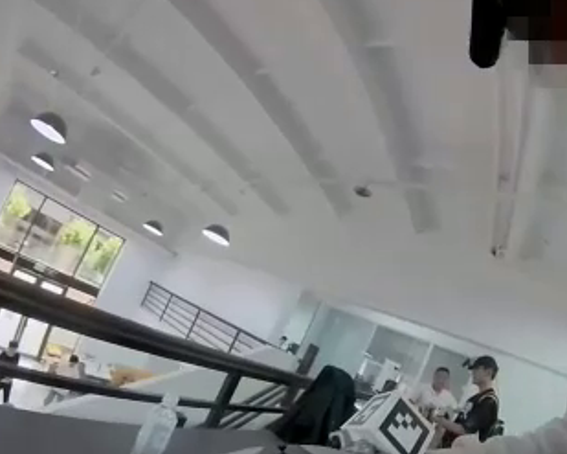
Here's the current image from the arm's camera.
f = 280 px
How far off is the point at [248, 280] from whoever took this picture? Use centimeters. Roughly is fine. 582
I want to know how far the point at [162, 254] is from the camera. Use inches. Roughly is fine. 291
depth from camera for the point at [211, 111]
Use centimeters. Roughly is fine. 419
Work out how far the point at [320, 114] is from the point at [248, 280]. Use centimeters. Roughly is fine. 361
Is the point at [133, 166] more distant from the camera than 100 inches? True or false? true
